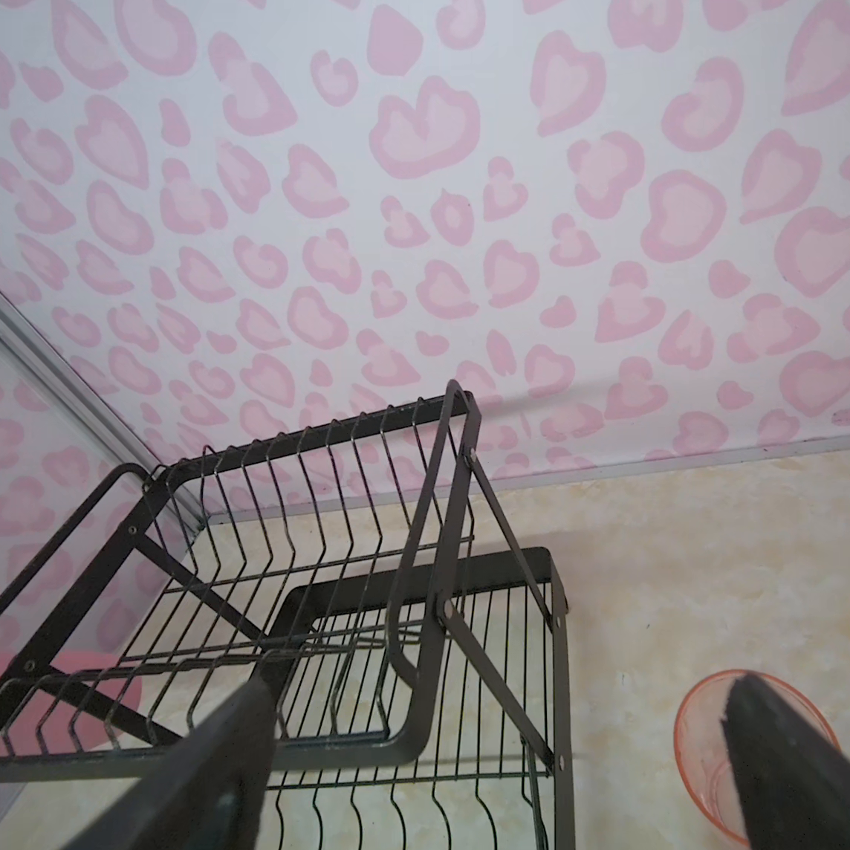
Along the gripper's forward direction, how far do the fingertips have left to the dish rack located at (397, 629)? Close to 73 millimetres.
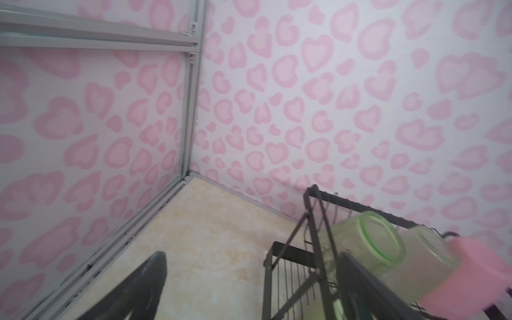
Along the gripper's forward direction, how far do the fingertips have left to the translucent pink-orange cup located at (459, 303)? Close to 69 millimetres.
